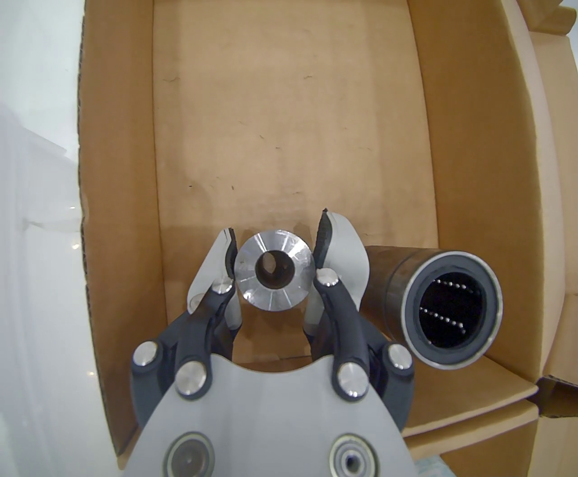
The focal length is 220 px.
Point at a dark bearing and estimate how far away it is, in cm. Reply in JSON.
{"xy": [451, 307], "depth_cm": 9.9}
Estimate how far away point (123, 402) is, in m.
0.088
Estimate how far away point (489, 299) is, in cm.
8.9
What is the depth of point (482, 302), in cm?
9.0
